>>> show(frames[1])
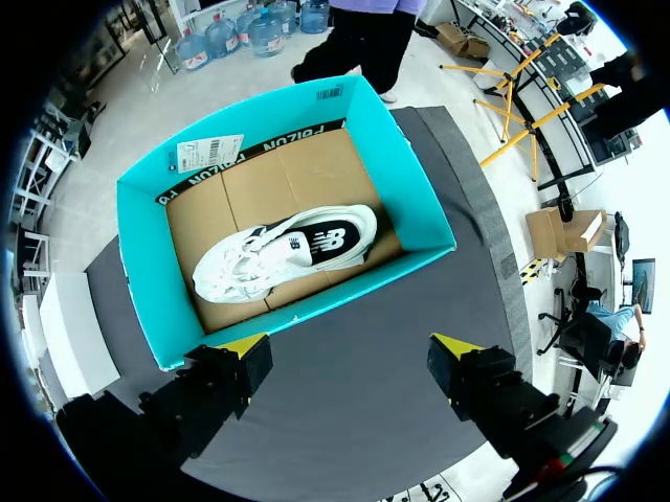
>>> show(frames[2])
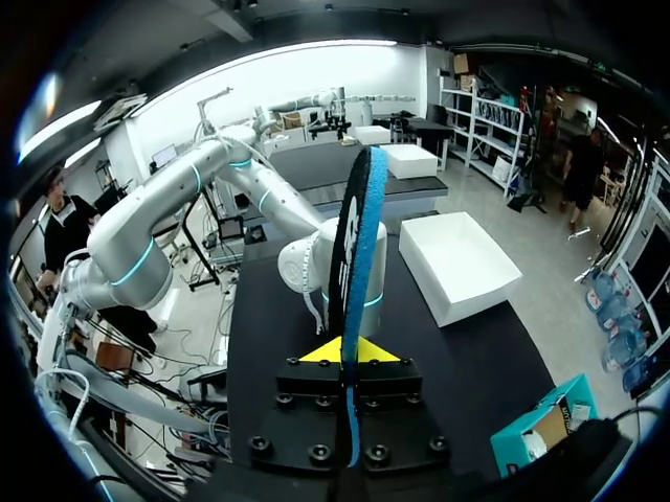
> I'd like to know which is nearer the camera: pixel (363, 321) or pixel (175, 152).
Pixel (363, 321) sits closer.
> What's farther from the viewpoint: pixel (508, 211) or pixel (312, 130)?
Pixel (312, 130) is the farther one.
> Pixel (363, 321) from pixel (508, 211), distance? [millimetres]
roughly 3110 mm
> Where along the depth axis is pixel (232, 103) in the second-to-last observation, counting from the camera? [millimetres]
Somewhere near 1090 mm.
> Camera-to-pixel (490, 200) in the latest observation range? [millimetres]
2650 mm, roughly.
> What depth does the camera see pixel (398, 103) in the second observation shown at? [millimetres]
The camera is 3681 mm from pixel (398, 103) in the second observation shown.
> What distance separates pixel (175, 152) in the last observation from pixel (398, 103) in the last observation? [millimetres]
Around 4880 mm.
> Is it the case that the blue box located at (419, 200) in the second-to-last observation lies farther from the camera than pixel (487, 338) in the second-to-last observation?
no
